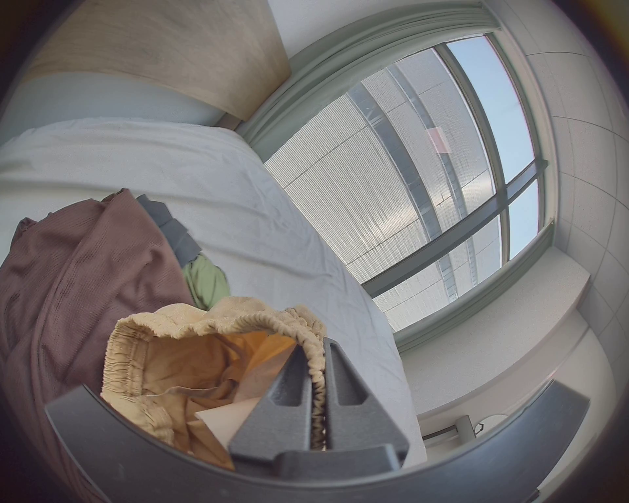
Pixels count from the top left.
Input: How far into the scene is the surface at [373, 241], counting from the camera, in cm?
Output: 133.8 cm
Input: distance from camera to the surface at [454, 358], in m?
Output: 1.325 m
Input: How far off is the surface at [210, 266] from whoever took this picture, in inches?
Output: 9.9 in
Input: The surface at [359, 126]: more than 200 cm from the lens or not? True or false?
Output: false
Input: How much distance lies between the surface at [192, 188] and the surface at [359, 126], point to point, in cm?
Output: 106.9 cm
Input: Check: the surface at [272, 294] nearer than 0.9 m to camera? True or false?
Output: true
